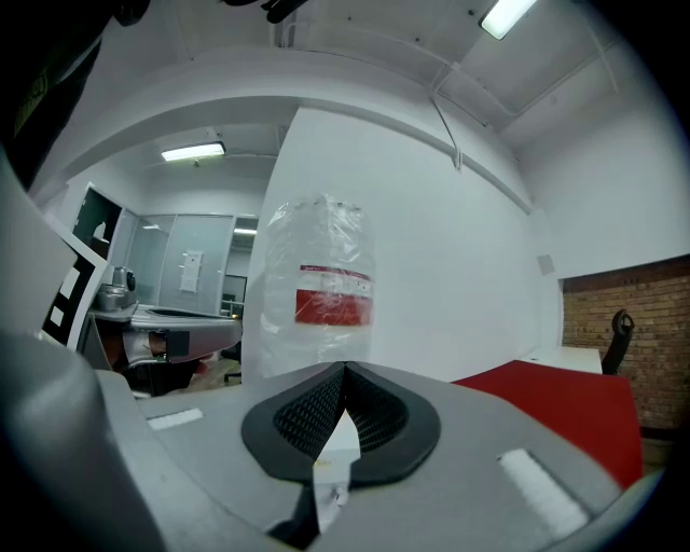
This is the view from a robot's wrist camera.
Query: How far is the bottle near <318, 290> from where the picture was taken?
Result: About 25.9 cm.
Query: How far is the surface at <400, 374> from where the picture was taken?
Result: About 8.6 cm.
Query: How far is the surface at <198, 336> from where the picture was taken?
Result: About 9.4 cm.
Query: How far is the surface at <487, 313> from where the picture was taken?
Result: About 69.2 cm.
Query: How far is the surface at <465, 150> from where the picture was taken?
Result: About 77.6 cm.
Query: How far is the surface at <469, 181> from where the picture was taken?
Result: About 78.5 cm.
